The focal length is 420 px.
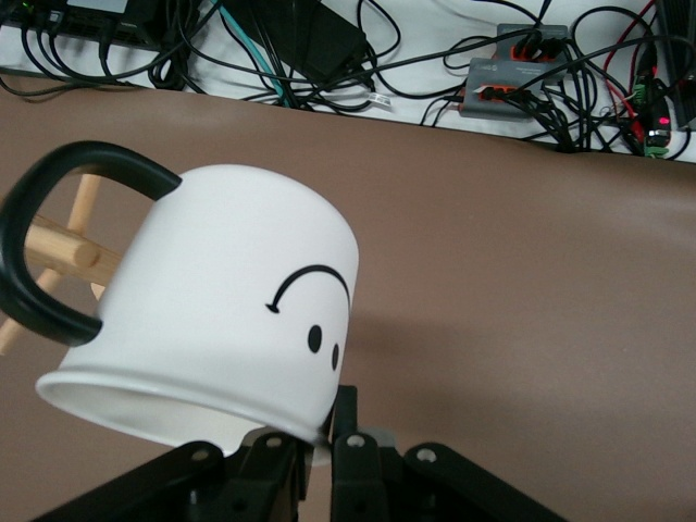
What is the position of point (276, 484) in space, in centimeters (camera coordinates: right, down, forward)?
(-1.7, 4.8, 9.3)

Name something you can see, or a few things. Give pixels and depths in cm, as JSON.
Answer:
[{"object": "cup", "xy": [218, 306], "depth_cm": 11.4}, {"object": "wooden peg", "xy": [65, 257], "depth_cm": 18.9}]

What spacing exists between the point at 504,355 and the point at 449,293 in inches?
3.61

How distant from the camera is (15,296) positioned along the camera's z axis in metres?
0.097

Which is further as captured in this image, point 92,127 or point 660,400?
point 92,127

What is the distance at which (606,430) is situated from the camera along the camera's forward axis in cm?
45.8

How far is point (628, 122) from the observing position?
54.1 cm

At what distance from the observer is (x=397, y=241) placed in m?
0.500

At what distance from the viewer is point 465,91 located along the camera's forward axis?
0.523m

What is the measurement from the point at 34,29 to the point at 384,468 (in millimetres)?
703

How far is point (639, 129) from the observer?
0.534 m

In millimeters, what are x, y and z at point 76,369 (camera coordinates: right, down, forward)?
(-70, 26, 107)

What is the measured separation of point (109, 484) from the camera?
0.099 m

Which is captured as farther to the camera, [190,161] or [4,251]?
[190,161]

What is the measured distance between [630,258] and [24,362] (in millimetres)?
704

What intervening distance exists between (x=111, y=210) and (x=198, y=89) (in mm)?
181

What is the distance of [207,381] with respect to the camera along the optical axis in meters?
0.106

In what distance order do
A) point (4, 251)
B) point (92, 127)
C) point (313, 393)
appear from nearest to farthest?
point (4, 251)
point (313, 393)
point (92, 127)
